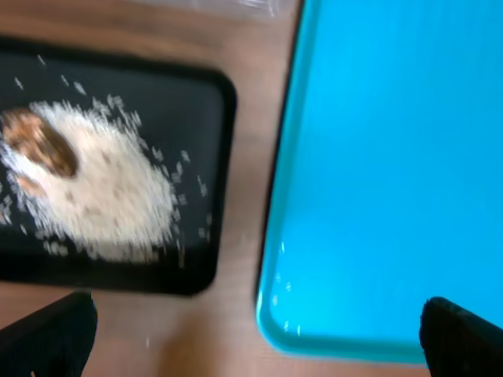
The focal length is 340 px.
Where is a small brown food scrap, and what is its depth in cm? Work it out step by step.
Location: (31, 137)
Endpoints: (28, 159), (50, 126)
Size in pixels = sqrt((50 - 28)**2 + (159 - 126)**2) = 40 px
Actual size ~ 2.9 cm
Depth = focal length * actual size / size in pixels = 340 * 2.9 / 40 = 24.6 cm
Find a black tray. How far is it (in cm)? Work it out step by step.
Location: (180, 97)
Endpoints: (61, 283), (81, 51)
Size in pixels = sqrt((81 - 61)**2 + (283 - 51)**2) = 233 px
Actual size ~ 19.8 cm
Depth = focal length * actual size / size in pixels = 340 * 19.8 / 233 = 28.9 cm
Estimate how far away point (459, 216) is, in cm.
32.8
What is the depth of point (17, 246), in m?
0.296
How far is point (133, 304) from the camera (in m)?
0.320
